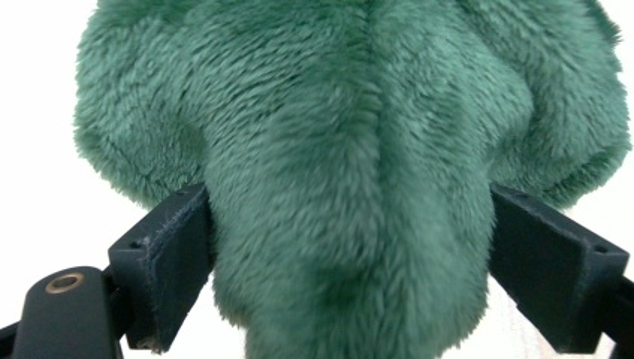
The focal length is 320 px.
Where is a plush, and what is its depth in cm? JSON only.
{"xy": [352, 150], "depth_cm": 6.9}
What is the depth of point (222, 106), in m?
0.082
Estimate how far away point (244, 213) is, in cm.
7.7
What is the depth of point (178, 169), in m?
0.096
